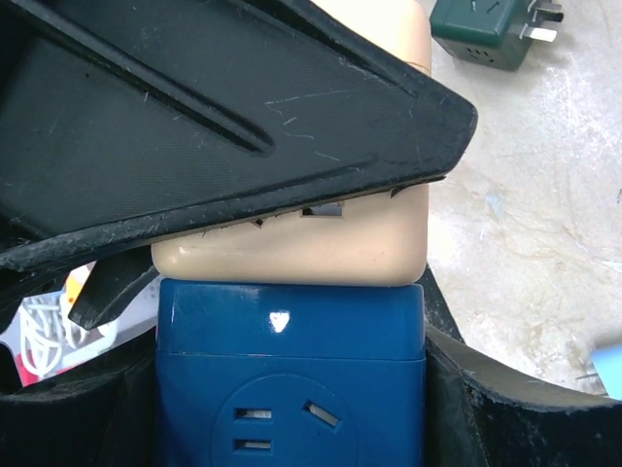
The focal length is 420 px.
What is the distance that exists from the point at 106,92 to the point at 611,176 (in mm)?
313

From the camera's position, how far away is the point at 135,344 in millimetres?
97

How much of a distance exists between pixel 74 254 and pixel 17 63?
0.033 m

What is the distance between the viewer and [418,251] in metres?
0.085

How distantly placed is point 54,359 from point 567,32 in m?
0.653

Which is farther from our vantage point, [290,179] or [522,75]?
[522,75]

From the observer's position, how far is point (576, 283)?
11.42 inches

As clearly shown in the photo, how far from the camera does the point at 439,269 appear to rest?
0.349m

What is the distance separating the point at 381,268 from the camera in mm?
83

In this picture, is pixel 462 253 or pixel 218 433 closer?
pixel 218 433

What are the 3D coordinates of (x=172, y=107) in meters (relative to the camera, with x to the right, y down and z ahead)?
(-0.024, -0.021, 0.071)

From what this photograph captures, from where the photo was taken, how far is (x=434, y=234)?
0.352m

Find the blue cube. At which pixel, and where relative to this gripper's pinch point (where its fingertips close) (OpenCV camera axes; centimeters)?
(290, 409), offset (0.1, 0.9, -6.0)

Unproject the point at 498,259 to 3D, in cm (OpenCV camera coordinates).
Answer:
(14.2, 2.0, 32.2)

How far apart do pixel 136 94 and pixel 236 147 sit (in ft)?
0.063

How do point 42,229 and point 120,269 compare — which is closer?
point 42,229

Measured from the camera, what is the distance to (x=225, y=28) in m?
0.072

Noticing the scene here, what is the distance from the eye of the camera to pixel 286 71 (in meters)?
0.073
